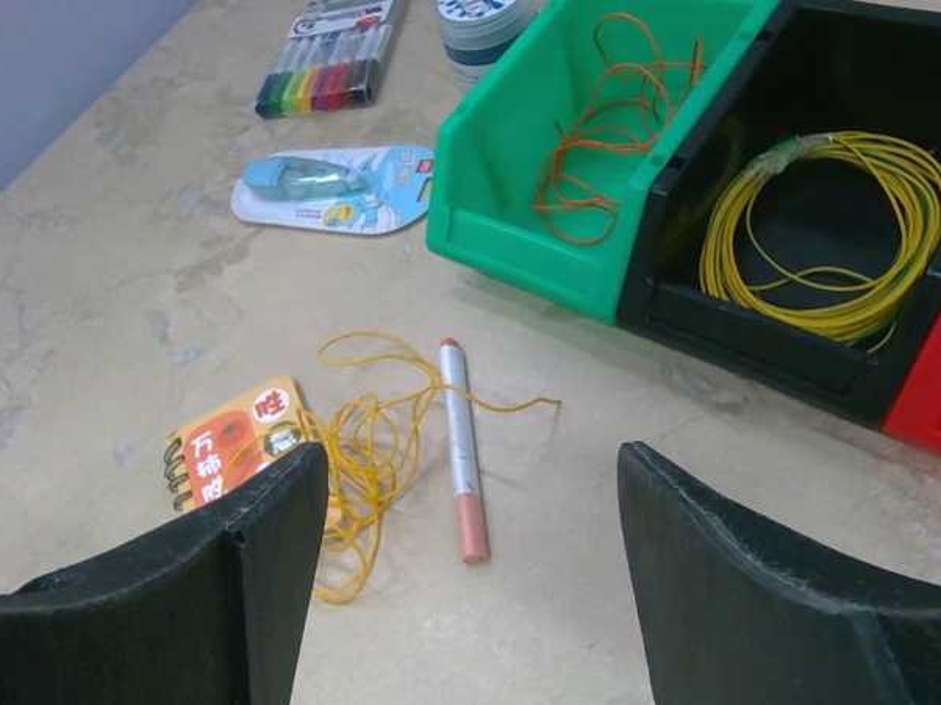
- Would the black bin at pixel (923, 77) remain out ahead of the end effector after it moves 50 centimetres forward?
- No
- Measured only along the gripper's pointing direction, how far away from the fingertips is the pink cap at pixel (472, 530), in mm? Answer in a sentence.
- In the gripper's forward direction, the gap from the tips to the pink cap at pixel (472, 530) measures 63 millimetres.
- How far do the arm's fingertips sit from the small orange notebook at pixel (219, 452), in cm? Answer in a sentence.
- The gap between the jaw tips and the small orange notebook at pixel (219, 452) is about 27 centimetres.
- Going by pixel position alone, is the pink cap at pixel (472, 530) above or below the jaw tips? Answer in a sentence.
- In the picture, the pink cap at pixel (472, 530) is below the jaw tips.
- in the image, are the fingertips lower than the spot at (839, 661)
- No.
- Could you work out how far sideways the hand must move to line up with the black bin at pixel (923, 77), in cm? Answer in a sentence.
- Lining my fingers up with the black bin at pixel (923, 77) takes a sideways move of 21 centimetres to the right.
